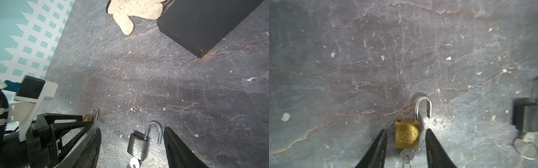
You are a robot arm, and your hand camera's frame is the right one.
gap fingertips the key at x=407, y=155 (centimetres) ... 3
